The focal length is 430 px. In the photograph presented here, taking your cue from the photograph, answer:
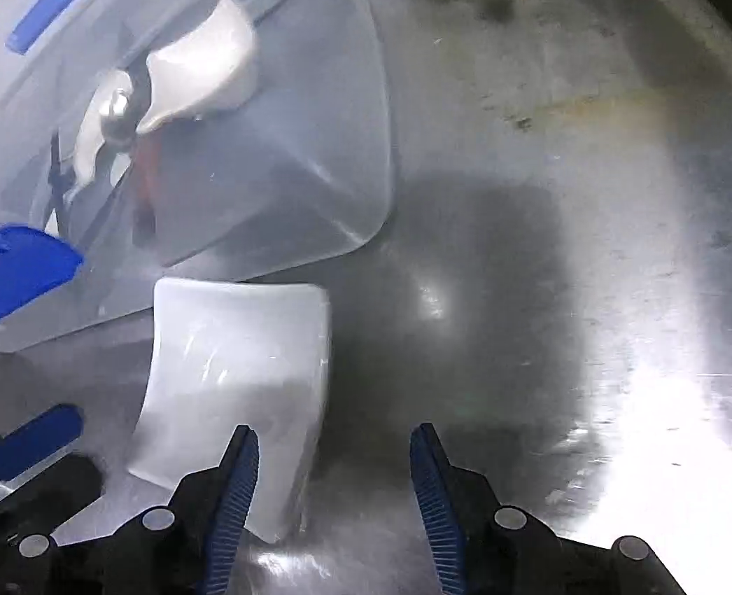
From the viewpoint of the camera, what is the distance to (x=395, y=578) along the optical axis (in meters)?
0.139

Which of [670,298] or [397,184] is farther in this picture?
[397,184]

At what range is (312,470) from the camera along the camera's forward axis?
0.162 meters

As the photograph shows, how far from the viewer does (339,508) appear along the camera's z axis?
0.154m

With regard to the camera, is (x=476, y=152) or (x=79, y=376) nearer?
(x=476, y=152)

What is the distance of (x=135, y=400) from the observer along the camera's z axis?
205 millimetres

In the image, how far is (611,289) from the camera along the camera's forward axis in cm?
13.5

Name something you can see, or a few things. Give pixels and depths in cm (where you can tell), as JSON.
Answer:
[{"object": "white dish", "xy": [205, 66]}, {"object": "metal spoon", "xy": [114, 111]}, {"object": "steel table", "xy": [646, 332], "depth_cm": 12.7}]

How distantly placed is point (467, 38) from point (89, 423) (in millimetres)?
303

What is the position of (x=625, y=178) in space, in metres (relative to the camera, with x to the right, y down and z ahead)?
(0.100, -0.047, 0.140)

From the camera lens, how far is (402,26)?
198 millimetres

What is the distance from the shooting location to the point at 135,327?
0.216 m

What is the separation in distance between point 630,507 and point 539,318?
7.6cm

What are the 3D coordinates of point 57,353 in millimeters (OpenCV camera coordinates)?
(-217, 37, 247)

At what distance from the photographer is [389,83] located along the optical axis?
191mm

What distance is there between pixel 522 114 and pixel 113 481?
28.1 centimetres

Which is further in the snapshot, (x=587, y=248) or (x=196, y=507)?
(x=587, y=248)
